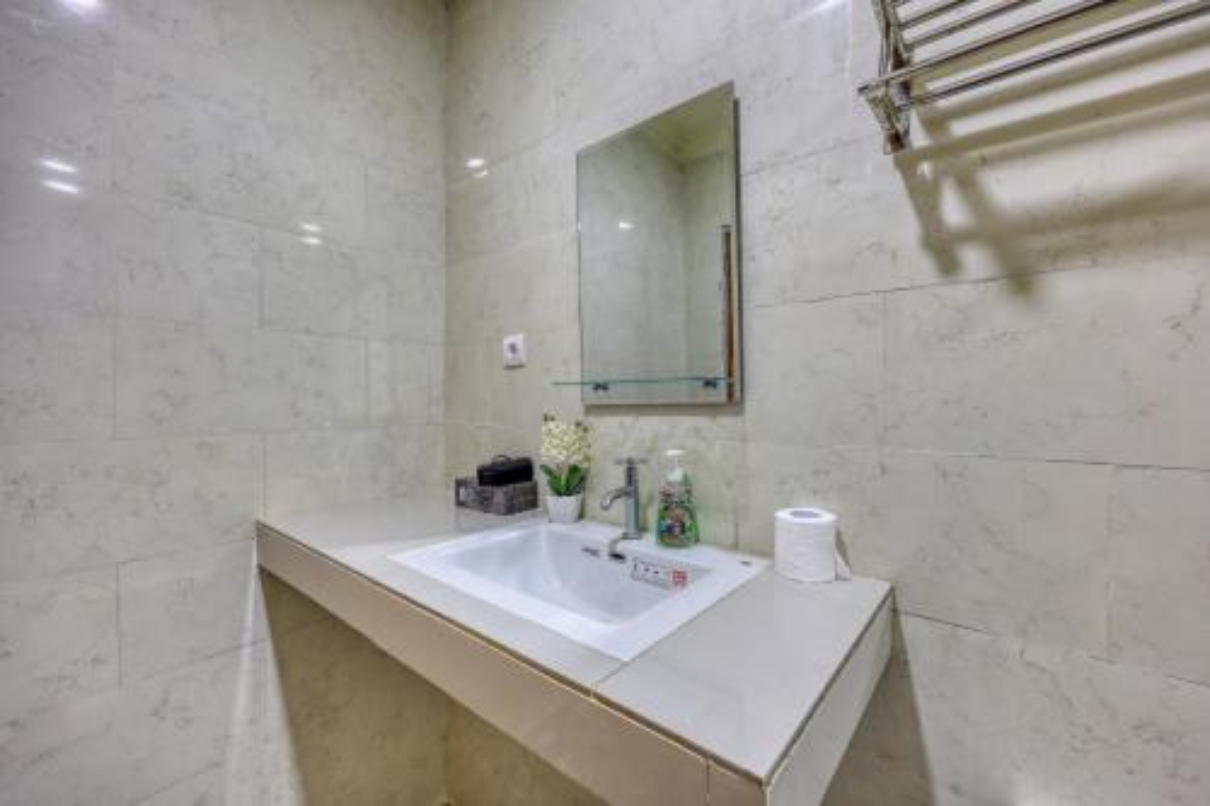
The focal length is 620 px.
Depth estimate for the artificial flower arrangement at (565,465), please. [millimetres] 1282 millimetres
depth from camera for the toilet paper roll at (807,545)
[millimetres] 916 millimetres
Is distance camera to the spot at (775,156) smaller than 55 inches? yes
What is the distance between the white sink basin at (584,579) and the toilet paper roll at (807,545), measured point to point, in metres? 0.427 metres
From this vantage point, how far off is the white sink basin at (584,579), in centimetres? 114.9 centimetres
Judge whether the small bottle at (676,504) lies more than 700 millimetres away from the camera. yes
